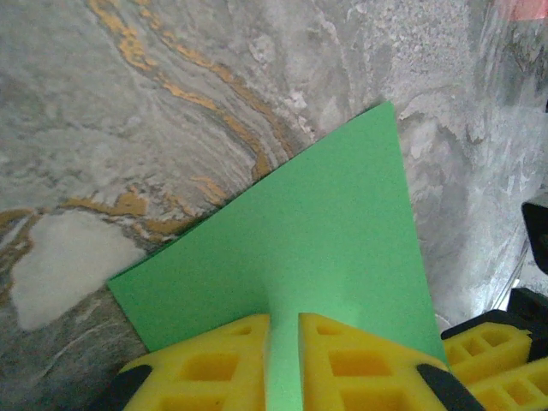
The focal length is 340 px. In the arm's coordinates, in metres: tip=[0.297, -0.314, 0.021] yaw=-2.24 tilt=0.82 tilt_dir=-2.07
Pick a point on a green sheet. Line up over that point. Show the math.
Green sheet: at (318, 239)
Going straight down, the gripper lands at: (273, 326)
Offset right in the picture ≈ 0.019 m
Offset up in the picture ≈ 0.021 m
Picture right, in the arm's axes = (cos(yaw), sin(yaw)) = (cos(-2.24), sin(-2.24)) = (-0.620, -0.784)
Picture up, in the arm's axes = (-sin(yaw), cos(yaw)) = (0.784, -0.620)
Move = offset right × picture right + offset up × picture up = 0.019 × (-0.620, -0.784) + 0.021 × (0.784, -0.620) = (0.005, -0.028) m
Target = tip + move = (0.297, -0.314) + (0.005, -0.028) = (0.302, -0.342) m
Distance to move = √(0.005² + (-0.028)²) = 0.028 m
Already lined up (within 0.02 m)? 0.028 ≥ 0.02, so no
